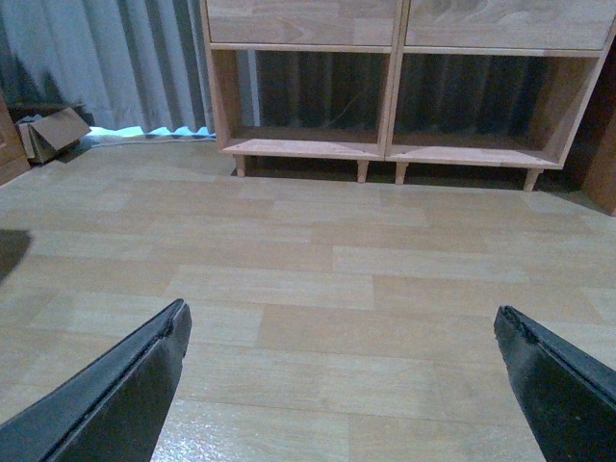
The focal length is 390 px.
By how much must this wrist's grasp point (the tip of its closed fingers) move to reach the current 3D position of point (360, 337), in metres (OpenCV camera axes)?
(0.098, 0.183, 0.674)

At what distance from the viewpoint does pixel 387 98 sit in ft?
3.965

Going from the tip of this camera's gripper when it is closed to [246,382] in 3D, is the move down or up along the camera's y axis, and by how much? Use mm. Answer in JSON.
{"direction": "down", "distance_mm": 240}

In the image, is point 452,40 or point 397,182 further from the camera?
point 397,182

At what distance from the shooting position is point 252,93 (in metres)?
1.548

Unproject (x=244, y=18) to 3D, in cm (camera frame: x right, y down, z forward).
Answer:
(-17.9, -62.4, 109.5)

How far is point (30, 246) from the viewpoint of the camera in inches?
40.29

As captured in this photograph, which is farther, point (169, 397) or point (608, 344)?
point (608, 344)

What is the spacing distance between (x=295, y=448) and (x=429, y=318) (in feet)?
1.310

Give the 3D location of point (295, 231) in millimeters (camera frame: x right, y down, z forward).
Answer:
(-33, -13, 1099)

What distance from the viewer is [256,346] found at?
75.3 centimetres

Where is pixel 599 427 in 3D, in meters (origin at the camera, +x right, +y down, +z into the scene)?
(0.054, 0.035, 0.070)

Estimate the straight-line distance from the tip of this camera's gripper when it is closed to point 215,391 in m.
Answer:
0.641

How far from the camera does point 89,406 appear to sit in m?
0.064

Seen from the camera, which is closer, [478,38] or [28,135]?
[478,38]

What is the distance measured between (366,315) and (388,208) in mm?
488

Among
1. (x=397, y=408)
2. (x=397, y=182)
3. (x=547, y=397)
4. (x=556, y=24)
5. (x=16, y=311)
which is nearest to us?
(x=547, y=397)

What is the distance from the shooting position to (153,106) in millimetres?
1646

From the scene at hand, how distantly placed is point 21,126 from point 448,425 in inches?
64.75

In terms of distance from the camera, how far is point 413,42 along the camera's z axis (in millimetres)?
1099

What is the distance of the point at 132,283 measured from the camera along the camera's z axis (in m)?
0.906

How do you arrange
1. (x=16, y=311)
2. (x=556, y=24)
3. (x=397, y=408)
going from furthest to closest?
(x=556, y=24)
(x=16, y=311)
(x=397, y=408)

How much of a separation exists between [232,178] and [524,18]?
1005 millimetres

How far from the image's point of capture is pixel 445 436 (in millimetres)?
603

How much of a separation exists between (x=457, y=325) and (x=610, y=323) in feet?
1.089

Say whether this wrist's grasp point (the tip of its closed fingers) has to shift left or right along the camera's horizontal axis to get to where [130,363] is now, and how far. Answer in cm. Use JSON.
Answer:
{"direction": "left", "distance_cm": 4.4}
